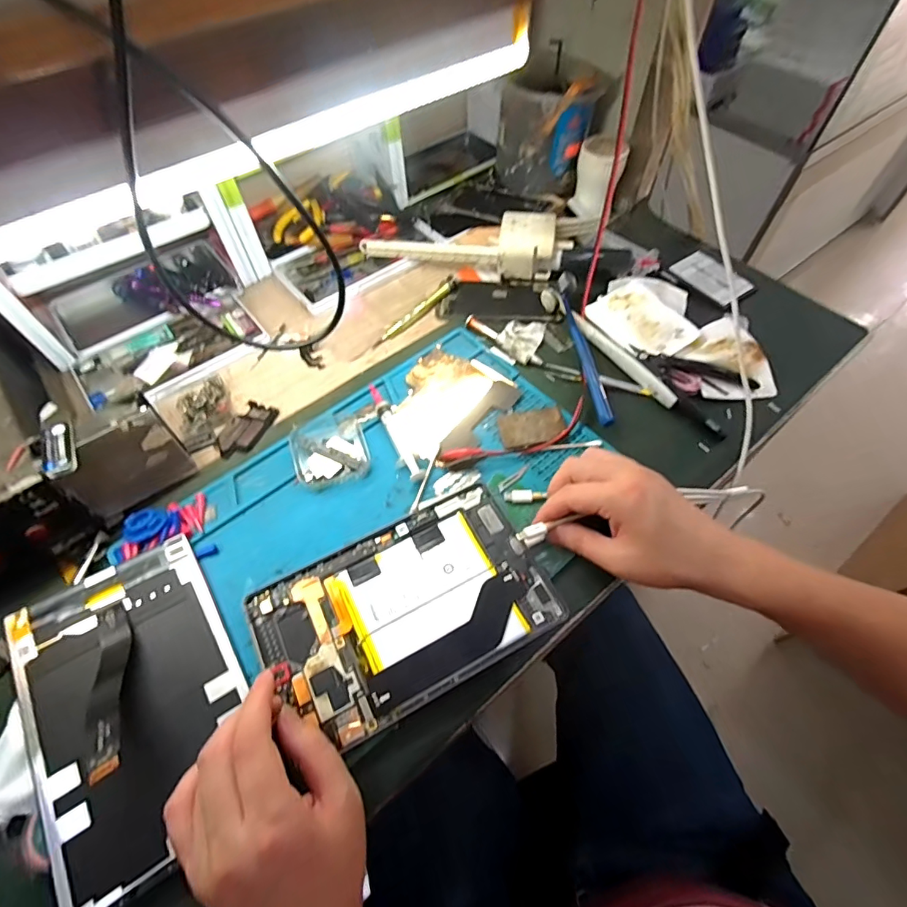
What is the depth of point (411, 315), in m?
0.518
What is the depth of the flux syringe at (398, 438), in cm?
43.4
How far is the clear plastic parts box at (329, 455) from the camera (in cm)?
42.9
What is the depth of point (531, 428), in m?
0.437
